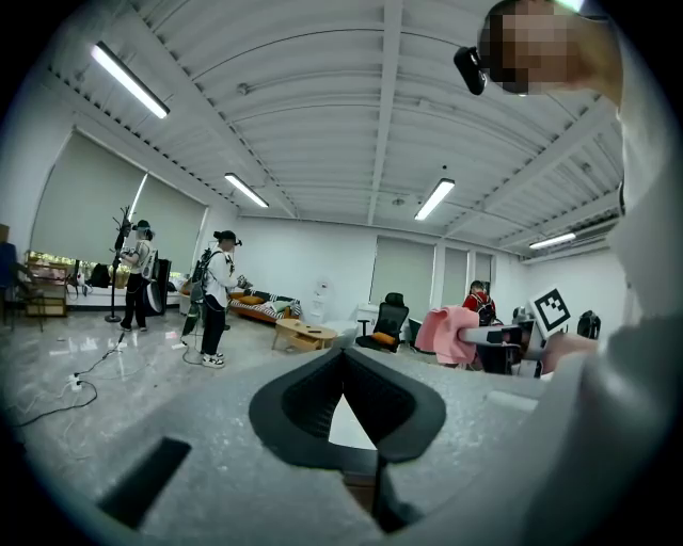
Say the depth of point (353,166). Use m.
2.11 metres.
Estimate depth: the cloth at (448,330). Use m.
0.22 metres.
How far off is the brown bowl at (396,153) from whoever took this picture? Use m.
No brown bowl visible.
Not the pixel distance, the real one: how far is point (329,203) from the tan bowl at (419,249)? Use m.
Not in the image.
